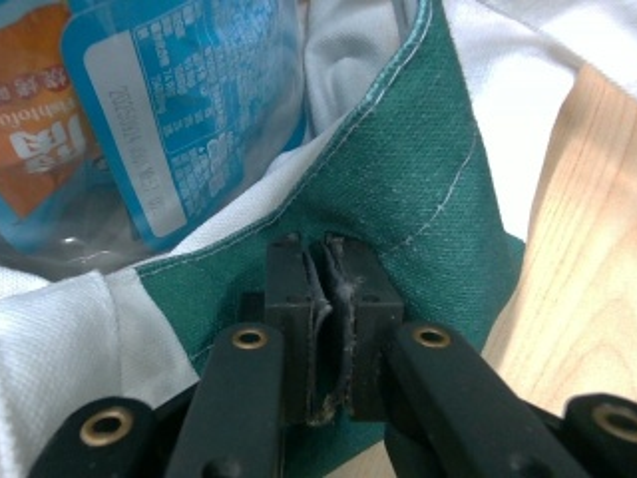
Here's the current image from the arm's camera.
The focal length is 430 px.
> At what distance from the camera does the bag at (x=415, y=200) appear? (Unit: millimeters)
The distance from the camera to the bag at (x=415, y=200) is 102 millimeters.
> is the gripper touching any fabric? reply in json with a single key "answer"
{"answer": "yes"}
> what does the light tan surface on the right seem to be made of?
it looks like wood or a wood-grain laminate.
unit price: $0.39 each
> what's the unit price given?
$0.39 each
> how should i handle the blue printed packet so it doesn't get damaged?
grip gently, don't puncture or crush it
